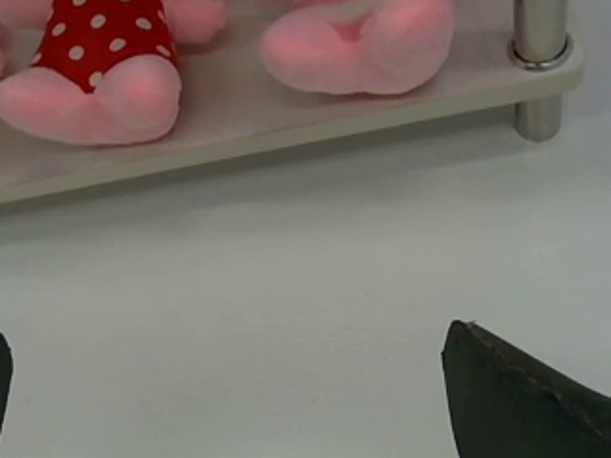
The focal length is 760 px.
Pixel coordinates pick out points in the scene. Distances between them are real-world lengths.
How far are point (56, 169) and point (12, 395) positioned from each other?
0.459 ft

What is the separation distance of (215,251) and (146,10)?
14.6 centimetres

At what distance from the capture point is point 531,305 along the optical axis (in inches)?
15.53

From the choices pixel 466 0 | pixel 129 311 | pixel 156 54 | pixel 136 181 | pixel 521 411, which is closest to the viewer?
pixel 521 411

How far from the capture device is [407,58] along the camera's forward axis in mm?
353

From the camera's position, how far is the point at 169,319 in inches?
17.48

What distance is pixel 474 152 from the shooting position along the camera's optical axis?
44.8 centimetres

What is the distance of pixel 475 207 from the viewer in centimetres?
43.0

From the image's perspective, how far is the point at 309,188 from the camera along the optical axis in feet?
1.52

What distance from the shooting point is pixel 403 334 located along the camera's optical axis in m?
0.40

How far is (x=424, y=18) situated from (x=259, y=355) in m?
0.20

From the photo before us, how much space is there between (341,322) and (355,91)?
124 millimetres

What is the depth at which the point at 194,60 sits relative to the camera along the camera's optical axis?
448 mm

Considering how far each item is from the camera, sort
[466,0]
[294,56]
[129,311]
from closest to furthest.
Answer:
[294,56] < [466,0] < [129,311]

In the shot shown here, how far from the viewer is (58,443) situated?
0.42 meters

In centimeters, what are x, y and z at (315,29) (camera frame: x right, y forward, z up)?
(0.4, 35.7, 9.3)

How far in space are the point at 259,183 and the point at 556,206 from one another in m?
0.17

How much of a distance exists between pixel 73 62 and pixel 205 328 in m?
0.16

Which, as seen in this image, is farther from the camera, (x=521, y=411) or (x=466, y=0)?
(x=466, y=0)

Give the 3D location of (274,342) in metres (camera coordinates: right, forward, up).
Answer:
(-0.018, 0.420, -0.063)

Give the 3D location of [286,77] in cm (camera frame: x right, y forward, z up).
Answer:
(-1.0, 36.6, 7.2)

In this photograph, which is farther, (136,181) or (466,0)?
(136,181)

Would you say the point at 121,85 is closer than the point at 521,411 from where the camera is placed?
No
